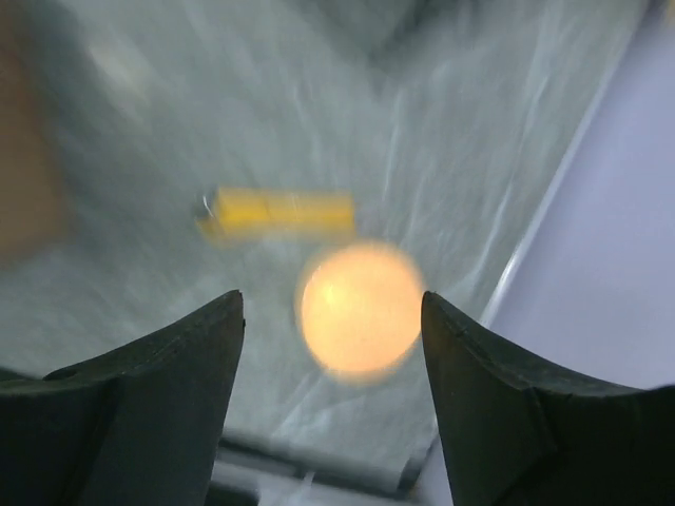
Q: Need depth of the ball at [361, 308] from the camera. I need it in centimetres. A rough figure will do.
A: 39 centimetres
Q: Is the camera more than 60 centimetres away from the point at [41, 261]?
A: no
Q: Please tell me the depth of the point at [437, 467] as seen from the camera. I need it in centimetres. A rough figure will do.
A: 44 centimetres
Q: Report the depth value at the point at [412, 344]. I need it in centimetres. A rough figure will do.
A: 41 centimetres
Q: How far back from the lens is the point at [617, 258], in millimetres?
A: 375 millimetres
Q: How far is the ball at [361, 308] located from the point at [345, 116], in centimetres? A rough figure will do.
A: 17 centimetres
